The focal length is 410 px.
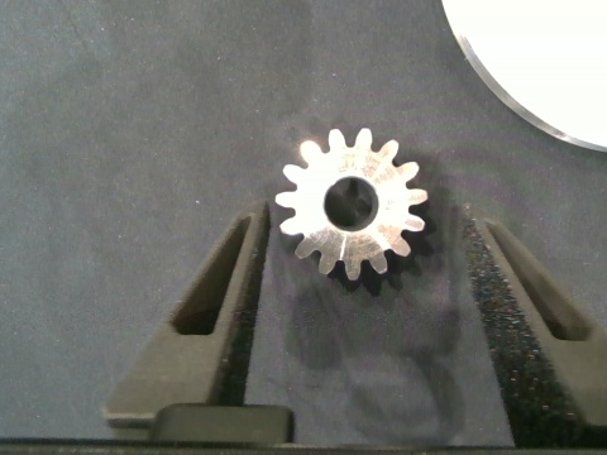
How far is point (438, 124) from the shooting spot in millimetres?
134

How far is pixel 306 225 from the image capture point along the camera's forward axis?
0.373 feet

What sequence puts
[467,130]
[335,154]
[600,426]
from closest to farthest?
[600,426]
[335,154]
[467,130]

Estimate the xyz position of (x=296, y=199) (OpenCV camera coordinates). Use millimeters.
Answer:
(-2, -8, 114)

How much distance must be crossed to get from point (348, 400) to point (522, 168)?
0.330 feet

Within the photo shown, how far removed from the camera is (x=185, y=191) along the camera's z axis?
142 millimetres

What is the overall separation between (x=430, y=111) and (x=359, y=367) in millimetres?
91

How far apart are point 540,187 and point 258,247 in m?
0.097

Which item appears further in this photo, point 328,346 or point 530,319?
point 328,346

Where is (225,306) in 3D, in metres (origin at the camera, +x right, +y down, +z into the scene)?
(-0.015, 0.016, 0.084)

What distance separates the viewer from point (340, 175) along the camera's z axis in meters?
0.112

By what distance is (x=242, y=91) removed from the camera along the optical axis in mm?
138

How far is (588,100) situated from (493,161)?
3.4 cm

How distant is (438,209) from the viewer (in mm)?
137

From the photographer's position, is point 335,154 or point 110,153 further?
point 110,153

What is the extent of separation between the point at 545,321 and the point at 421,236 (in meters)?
0.059

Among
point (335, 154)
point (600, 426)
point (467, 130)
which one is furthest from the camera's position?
point (467, 130)

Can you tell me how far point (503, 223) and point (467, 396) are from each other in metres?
0.063

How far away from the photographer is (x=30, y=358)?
0.496ft

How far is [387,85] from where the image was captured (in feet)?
0.440

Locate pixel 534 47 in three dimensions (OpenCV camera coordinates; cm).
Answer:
(7.3, -5.7, 12.4)

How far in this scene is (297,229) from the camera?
114mm

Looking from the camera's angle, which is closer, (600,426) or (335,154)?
(600,426)
